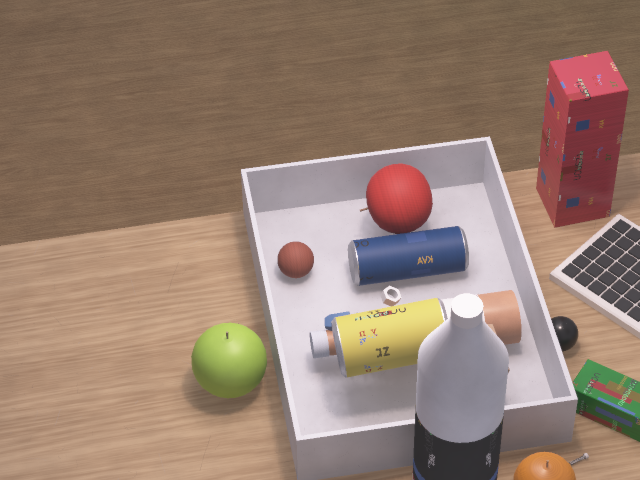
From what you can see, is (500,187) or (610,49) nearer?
(500,187)

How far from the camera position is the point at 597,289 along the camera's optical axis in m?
2.17

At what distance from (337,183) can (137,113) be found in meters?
1.20

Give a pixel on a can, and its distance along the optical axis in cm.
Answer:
[408, 255], 216.8 cm

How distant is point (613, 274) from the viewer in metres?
2.19

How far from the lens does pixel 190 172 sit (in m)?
3.30

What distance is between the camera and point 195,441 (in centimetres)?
205.6

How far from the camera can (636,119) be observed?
3.37m

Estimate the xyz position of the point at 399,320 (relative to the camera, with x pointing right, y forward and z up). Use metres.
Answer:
(0.085, 2.022, -0.086)

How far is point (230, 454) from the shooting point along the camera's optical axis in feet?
6.71

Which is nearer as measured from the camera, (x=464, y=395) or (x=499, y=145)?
(x=464, y=395)

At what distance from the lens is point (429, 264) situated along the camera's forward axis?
2.17 metres

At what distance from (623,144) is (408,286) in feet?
4.05

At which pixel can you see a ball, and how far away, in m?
(565, 332), 2.107 m

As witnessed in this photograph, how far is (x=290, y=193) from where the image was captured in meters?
2.27

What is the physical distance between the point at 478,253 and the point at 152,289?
1.262 ft

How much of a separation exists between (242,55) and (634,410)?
5.355 ft

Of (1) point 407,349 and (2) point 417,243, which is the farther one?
(2) point 417,243

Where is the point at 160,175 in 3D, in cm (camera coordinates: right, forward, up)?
(-27.7, 329.3, 11.2)
